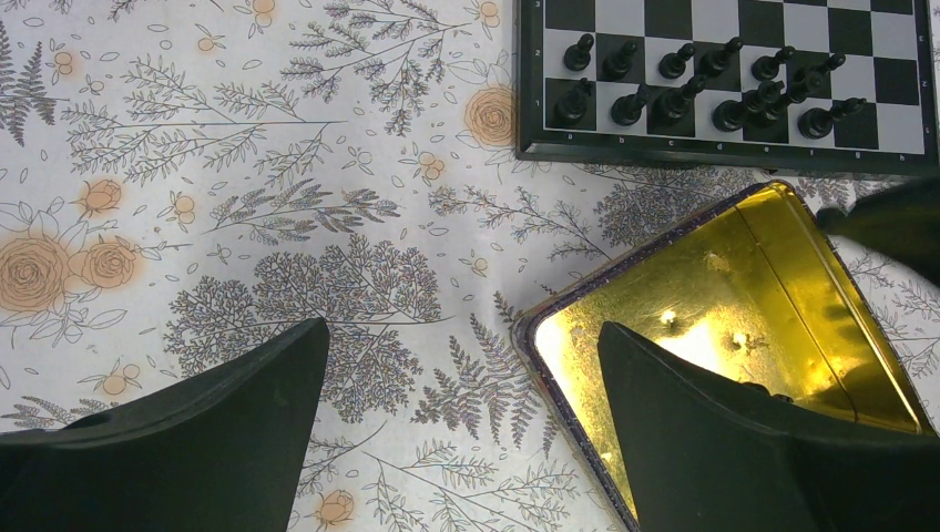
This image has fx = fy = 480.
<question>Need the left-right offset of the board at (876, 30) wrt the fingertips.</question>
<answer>right by 270 mm</answer>
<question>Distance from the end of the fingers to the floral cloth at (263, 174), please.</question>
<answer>approximately 193 mm</answer>
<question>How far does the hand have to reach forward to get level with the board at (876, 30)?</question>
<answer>approximately 243 mm</answer>
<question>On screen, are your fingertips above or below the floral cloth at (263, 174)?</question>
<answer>below</answer>
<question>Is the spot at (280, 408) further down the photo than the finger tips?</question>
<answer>yes</answer>
